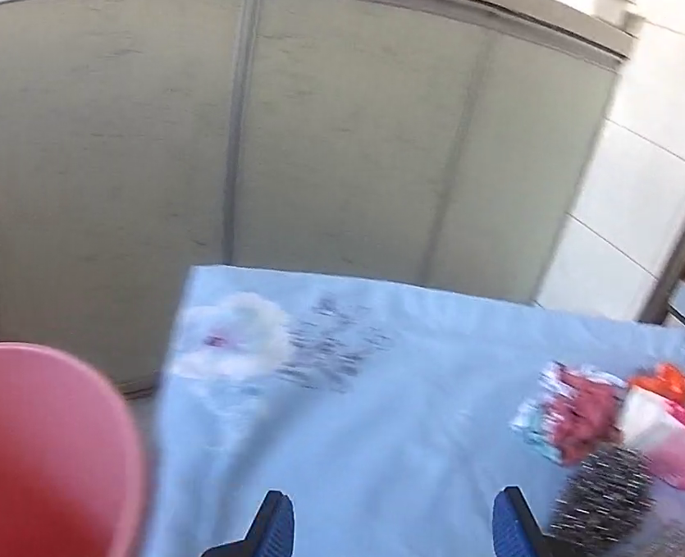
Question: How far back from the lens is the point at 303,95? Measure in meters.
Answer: Approx. 0.694 m

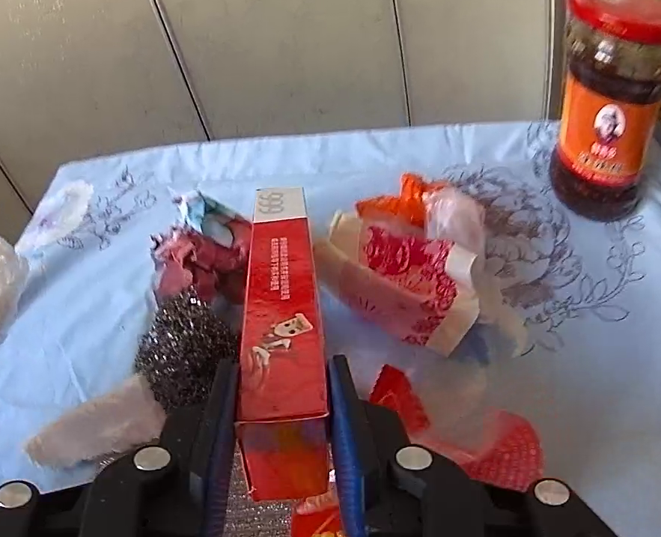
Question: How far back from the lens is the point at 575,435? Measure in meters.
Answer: Approx. 0.182 m

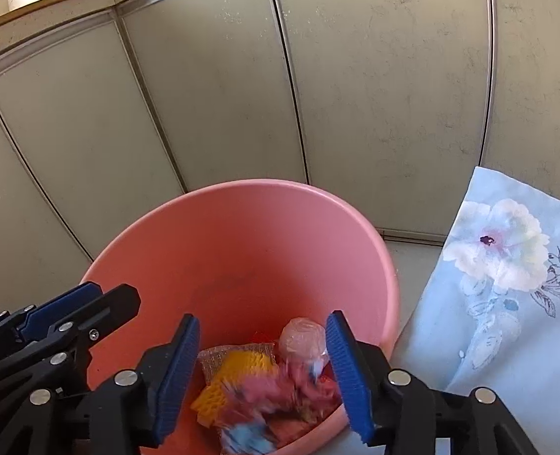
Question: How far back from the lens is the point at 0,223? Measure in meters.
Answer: Approx. 0.365 m

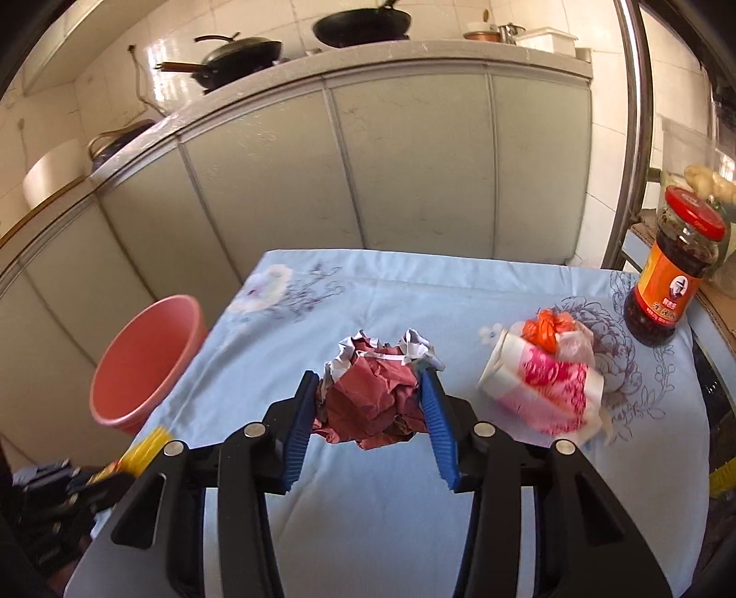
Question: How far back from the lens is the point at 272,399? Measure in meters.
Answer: Approx. 0.214 m

